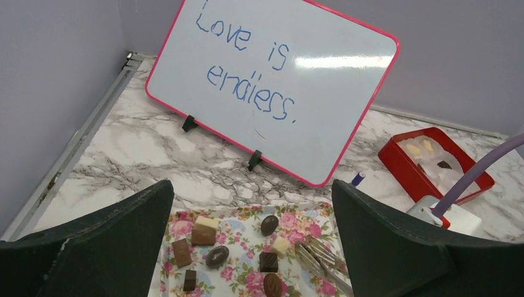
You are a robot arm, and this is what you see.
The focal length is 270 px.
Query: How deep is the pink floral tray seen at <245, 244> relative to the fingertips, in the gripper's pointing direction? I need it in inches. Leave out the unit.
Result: 3.1
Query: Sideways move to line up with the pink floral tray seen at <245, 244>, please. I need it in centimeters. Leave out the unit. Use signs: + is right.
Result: -2.3
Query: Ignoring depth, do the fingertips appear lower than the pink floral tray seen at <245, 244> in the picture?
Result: no
